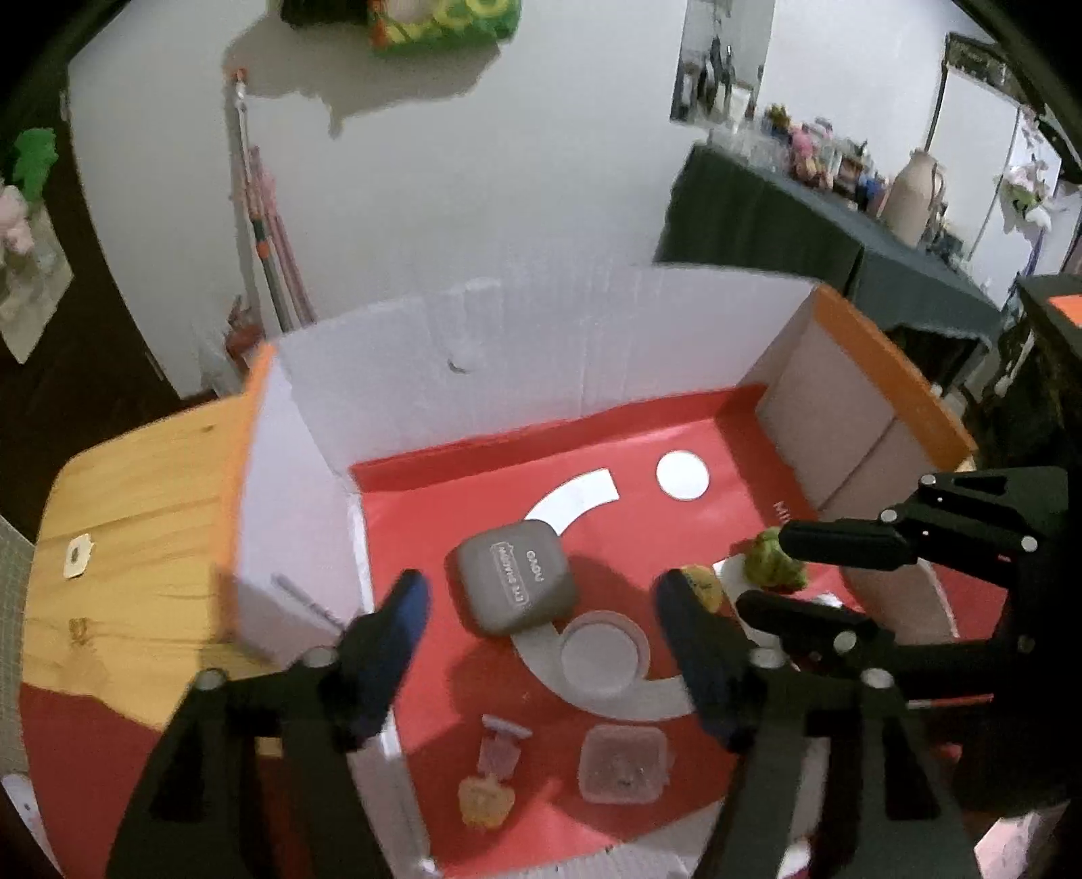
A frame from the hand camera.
<question>An instruction says 'move ___ from the green toy at x=775, y=564 to reach the yellow toy at x=485, y=800' in the camera's view. Which word would make it wrong, right or left?</question>
<answer>right</answer>
<question>Moving straight at a fixed speed, which of the yellow toy at x=485, y=800 or the green toy at x=775, y=564 would take the camera fewer seconds to touch?</question>
<answer>the yellow toy</answer>
<question>In a right-to-left scan of the image, is the green toy at x=775, y=564 met before or after the midpoint?</question>
<answer>before</answer>
<question>Scanning the photo bottom row first and moving up, which gets encountered earlier, the yellow toy at x=485, y=800 or the green toy at x=775, y=564?</question>
<answer>the yellow toy</answer>
